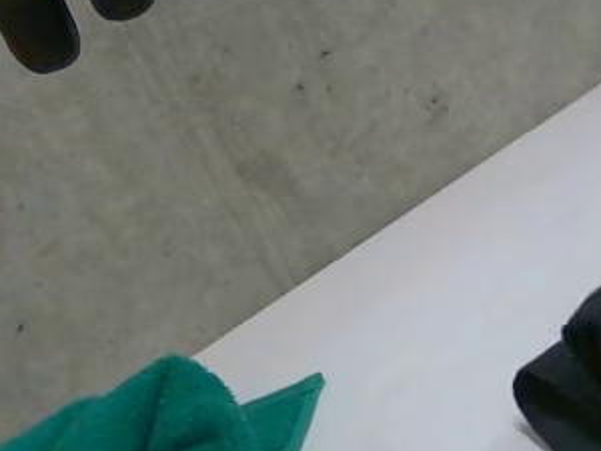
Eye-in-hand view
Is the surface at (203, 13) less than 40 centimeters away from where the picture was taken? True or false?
False
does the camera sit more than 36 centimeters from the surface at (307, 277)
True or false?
True
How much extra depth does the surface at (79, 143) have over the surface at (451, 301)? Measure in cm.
18.1
